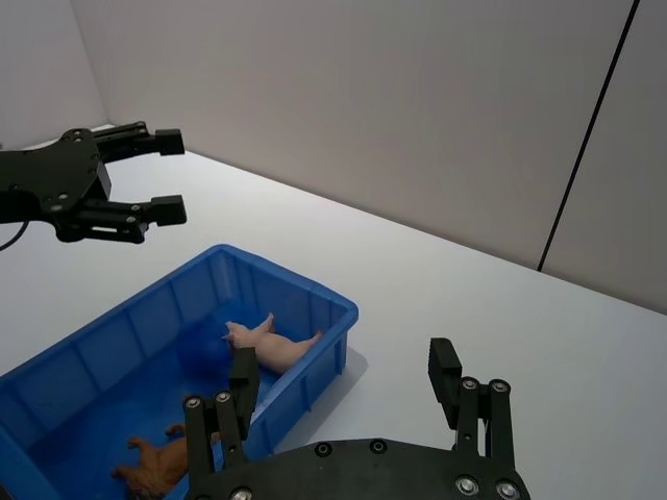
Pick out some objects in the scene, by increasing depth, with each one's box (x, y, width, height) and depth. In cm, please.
brown toy animal: [112, 424, 76, 76], 28.4 cm
blue plastic bin: [0, 245, 357, 255], 34.0 cm
brown toy animal: [223, 314, 99, 60], 37.4 cm

